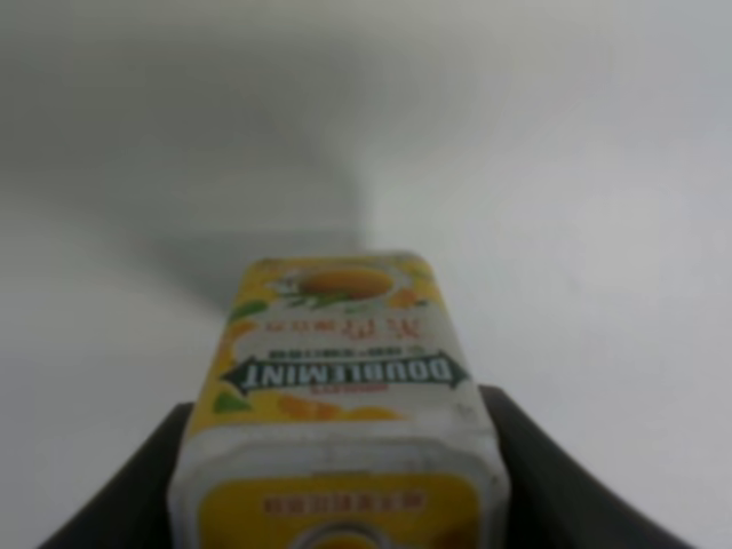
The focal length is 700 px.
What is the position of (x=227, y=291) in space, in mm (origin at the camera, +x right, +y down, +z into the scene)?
(-38, 0, 182)

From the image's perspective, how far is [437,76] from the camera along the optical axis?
0.537 ft

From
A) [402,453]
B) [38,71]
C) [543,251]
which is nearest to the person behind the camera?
[402,453]

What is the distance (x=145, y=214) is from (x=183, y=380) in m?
0.047

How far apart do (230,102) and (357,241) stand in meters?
0.045

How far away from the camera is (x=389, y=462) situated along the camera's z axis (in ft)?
0.293

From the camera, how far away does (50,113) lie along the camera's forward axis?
6.40 inches

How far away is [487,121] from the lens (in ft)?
0.553

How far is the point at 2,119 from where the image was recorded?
0.162m

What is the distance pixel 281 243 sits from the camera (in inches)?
7.00

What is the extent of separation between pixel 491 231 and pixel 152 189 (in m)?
0.085

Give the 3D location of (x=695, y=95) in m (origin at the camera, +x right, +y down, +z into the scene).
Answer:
(0.077, -0.046, 0.169)

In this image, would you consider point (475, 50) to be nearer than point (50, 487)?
Yes

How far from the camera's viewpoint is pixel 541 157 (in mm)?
173

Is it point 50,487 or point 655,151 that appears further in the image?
point 50,487

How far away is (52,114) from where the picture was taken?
16.3cm

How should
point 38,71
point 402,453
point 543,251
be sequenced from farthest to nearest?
point 543,251 > point 38,71 > point 402,453

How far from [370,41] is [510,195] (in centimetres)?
5.1

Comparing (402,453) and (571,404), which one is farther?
(571,404)

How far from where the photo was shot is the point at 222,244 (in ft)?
0.581

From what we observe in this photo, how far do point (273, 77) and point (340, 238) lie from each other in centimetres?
4.2

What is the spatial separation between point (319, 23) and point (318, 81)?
0.041 feet

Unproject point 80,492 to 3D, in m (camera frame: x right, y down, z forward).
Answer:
(-0.084, 0.058, 0.203)
